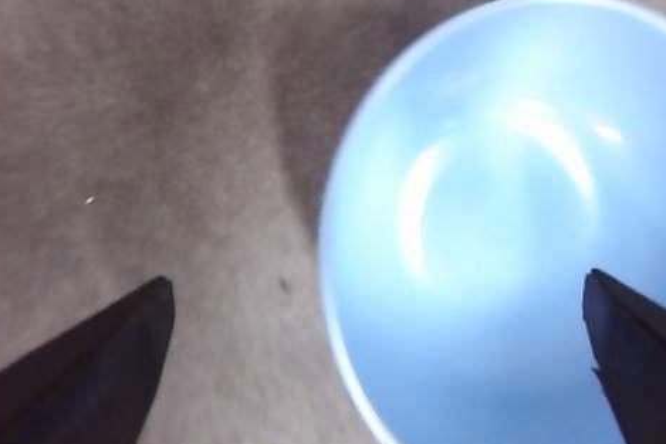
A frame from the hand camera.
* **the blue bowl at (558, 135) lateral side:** right
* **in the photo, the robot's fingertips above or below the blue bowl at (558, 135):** below
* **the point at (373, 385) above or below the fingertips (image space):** below
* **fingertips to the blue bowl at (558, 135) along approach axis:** 9.7cm
